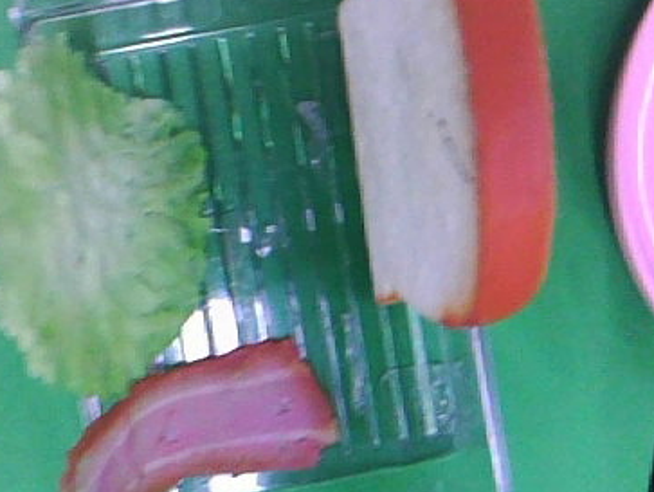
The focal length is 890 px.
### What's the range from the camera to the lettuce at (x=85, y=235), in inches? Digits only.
11.6

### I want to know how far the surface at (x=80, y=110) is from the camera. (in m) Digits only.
0.299

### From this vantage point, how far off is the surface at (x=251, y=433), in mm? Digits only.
333

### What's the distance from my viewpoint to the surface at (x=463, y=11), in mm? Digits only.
200

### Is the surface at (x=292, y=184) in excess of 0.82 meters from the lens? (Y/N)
N

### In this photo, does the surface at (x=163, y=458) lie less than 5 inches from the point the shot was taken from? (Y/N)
N

